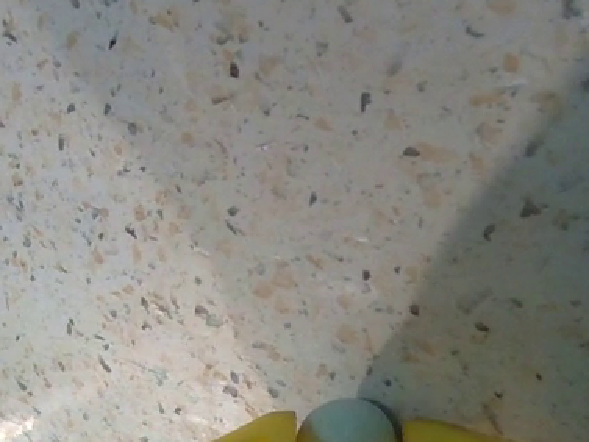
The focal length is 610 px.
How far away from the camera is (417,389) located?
3.48 inches

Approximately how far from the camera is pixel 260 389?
0.108m

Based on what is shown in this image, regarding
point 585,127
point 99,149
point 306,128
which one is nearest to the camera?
point 585,127

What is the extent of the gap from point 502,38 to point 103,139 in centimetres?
7.3

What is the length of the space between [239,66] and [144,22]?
2.0 centimetres

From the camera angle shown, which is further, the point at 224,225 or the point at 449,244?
the point at 224,225

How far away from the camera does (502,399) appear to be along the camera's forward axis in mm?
81

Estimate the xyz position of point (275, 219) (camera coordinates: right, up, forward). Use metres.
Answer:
(-0.003, 0.000, 0.094)

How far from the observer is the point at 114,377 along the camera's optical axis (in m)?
0.134

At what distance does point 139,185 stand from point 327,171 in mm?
40

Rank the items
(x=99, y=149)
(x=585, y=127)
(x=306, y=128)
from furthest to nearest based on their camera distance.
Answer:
1. (x=99, y=149)
2. (x=306, y=128)
3. (x=585, y=127)

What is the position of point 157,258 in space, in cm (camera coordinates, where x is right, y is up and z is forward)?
(-2.5, -0.7, 11.4)

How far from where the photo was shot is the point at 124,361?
0.130 meters

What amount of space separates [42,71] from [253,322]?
0.200 ft

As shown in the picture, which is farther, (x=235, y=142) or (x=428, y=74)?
(x=235, y=142)

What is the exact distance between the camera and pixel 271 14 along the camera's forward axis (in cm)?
8.4

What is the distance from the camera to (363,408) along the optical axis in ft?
0.296

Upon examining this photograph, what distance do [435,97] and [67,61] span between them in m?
0.070

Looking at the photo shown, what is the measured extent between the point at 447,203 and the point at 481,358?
22 mm

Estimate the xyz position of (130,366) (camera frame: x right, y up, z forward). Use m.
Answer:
(-0.034, -0.030, 0.129)

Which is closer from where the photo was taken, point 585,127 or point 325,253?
point 585,127

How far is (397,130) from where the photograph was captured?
78mm

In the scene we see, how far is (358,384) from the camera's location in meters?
0.095
